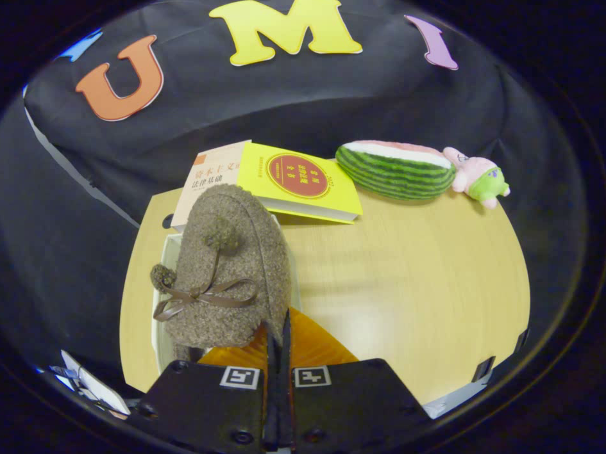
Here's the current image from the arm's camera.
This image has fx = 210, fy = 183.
Question: Compute the depth of the spot at 385,296 in camera coordinates.
Answer: 0.36 m or so.

Question: Could you check which is nearer to the camera, the white box located at 168,251 or the shoe located at 235,271?
Answer: The shoe is nearer the lens.

Question: How far back from the lens is the table located at 424,283?
Answer: About 0.36 m from the camera.

